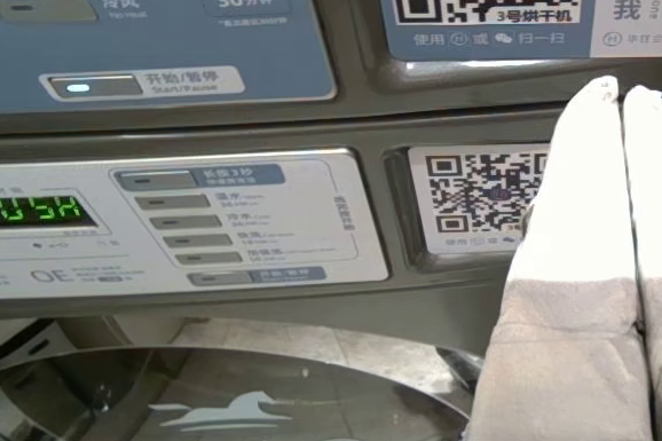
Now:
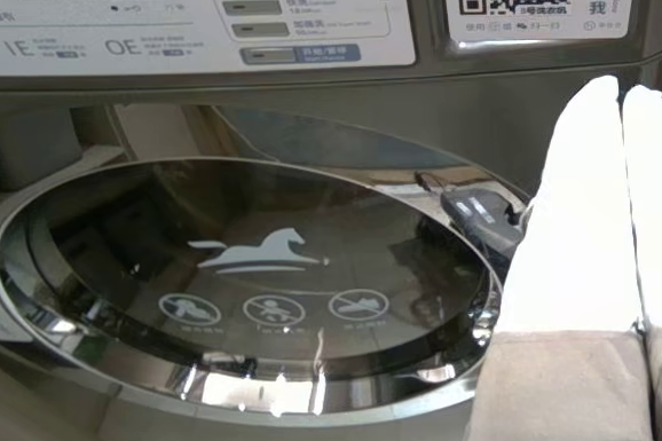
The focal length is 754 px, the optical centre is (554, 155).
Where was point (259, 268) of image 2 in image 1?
[227, 426]
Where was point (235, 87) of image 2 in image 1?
[183, 302]
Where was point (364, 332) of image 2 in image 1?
out of view
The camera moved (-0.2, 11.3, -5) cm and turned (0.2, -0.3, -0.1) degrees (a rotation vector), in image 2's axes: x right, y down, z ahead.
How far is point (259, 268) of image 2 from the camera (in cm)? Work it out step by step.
In image 1: (227, 426)
Lens distortion: small
Without the rotation = (227, 426) rotated by (-0.2, 0.3, 0.1) degrees = (231, 428)
Disparity in y = 428 − 268 = 160 px
Pixels from centre = 428 − 155 = 273 px
Depth = (focal length × move down − pixels from centre × move ahead) ÷ disparity = (754 × 11.3 − 273 × (-5)) ÷ 160 = (8520.2 − (-1365)) ÷ 160 = 9885.2 ÷ 160 = 61.8 cm
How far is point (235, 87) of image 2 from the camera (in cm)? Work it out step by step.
In image 1: (183, 302)
Lens distortion: small
Without the rotation = (183, 302) rotated by (-0.2, 0.3, 0.1) degrees = (187, 304)
Disparity in y = 304 − 87 = 217 px
Pixels from centre = 304 − 155 = 149 px
Depth = (focal length × move down − pixels from centre × move ahead) ÷ disparity = (754 × 11.3 − 149 × (-5)) ÷ 217 = (8520.2 − (-745)) ÷ 217 = 9265.2 ÷ 217 = 42.7 cm
